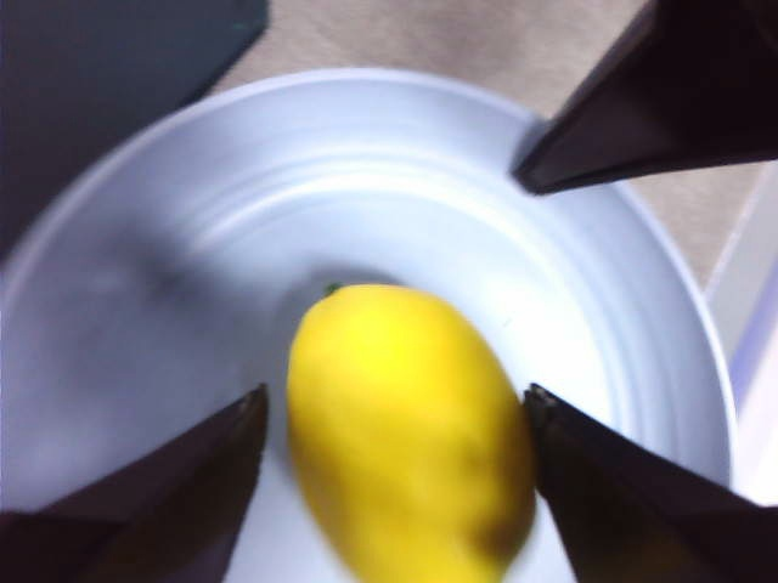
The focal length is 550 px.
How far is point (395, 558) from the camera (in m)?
0.10
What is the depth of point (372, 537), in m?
0.10
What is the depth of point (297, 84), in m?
0.17
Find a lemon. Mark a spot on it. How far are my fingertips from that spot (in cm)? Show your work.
Where the fingertips would meet: pixel (402, 424), depth ≈ 12.3 cm
Lemon: pixel (407, 430), depth ≈ 9.9 cm
Ahead = object depth − fingertip depth = 9.9 − 12.3 = -2.4 cm
Right of the fingertips ≈ 0.1 cm
Down from the fingertips ≈ -0.5 cm
Distance = √(ahead² + right² + down²) = √((-2.4)² + 0.1² + (-0.5)²) = 2.5 cm
